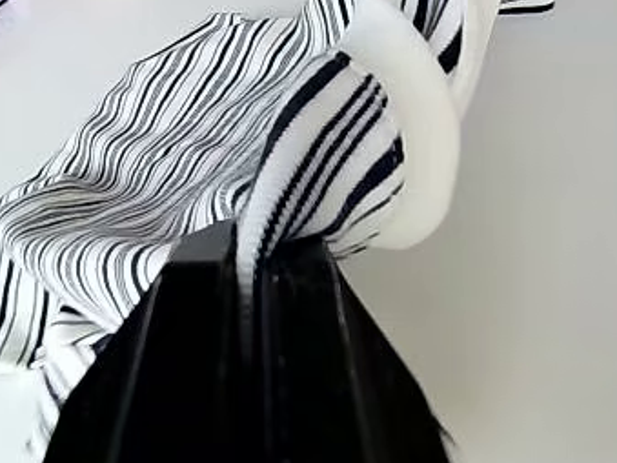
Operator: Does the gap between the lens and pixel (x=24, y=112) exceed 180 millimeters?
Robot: yes
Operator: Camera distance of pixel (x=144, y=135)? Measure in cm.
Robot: 26.5 centimeters
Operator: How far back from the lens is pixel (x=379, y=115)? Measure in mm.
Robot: 85 millimeters
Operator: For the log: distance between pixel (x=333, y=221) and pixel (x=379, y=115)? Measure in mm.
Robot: 18 millimeters
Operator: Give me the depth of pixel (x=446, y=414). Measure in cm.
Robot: 16.5 centimeters
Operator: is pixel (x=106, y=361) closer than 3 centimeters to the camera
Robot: no
